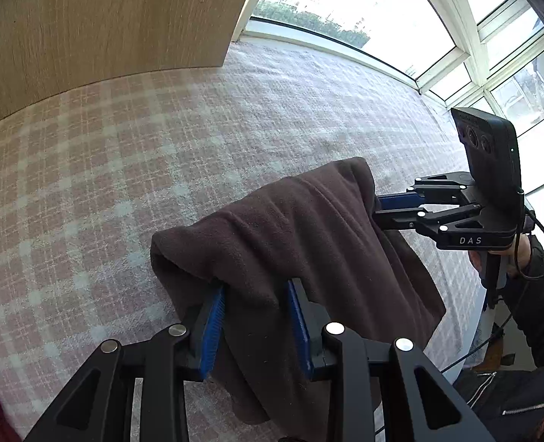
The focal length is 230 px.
How much distance separates the camera from the spot at pixel (148, 324)? A rough figure will do.
Answer: about 138 mm
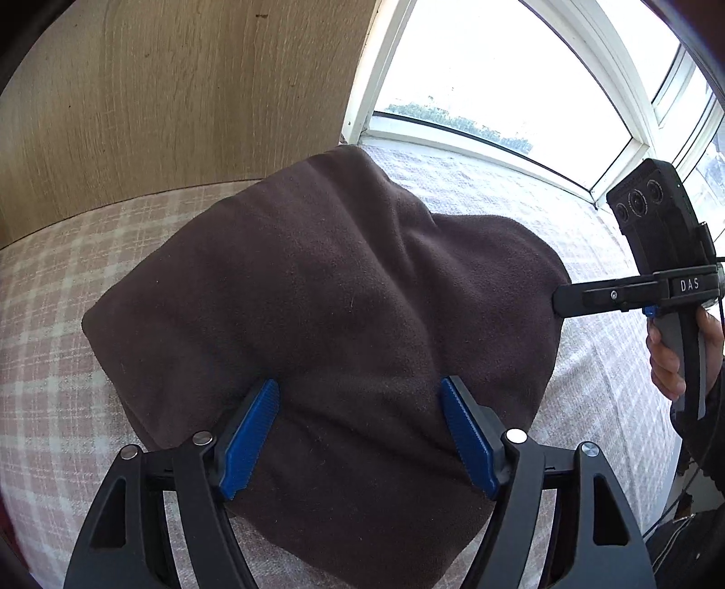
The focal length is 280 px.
How much distance separates the camera from the spot at pixel (325, 452)? A rough figure will do.
Answer: about 106 mm
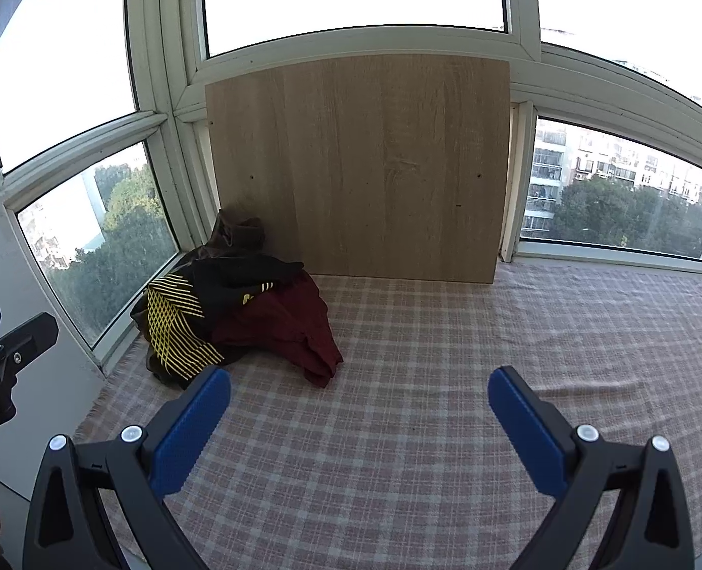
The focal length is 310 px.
How much distance separates the camera from the spot at pixel (263, 435)? A rough figure will do.
Answer: about 356 mm
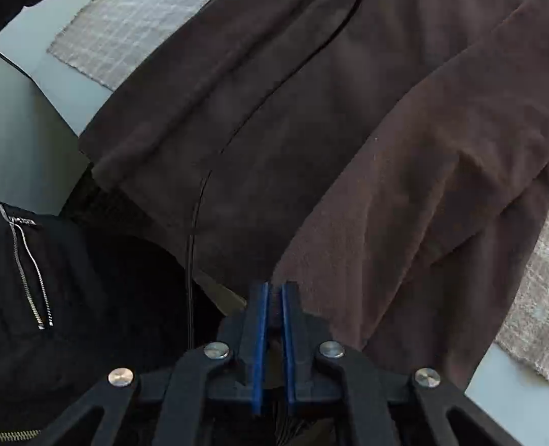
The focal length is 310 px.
How much distance separates the camera from the spot at pixel (398, 116)? A rough figure will do.
Answer: about 164 mm
